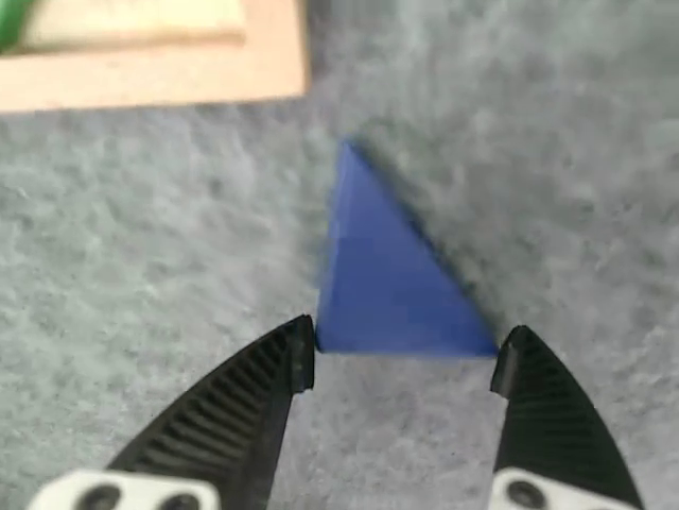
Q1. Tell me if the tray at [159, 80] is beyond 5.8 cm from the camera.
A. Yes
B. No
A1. A

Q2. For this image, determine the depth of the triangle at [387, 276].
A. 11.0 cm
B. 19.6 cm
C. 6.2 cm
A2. A

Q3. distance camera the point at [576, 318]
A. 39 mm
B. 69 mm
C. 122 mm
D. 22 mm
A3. C

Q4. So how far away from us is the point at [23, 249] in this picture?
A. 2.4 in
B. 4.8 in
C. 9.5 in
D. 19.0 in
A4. B

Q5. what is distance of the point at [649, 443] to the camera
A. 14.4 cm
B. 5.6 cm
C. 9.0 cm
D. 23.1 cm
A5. A

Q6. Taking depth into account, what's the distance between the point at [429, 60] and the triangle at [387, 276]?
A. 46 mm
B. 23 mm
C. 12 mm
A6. A

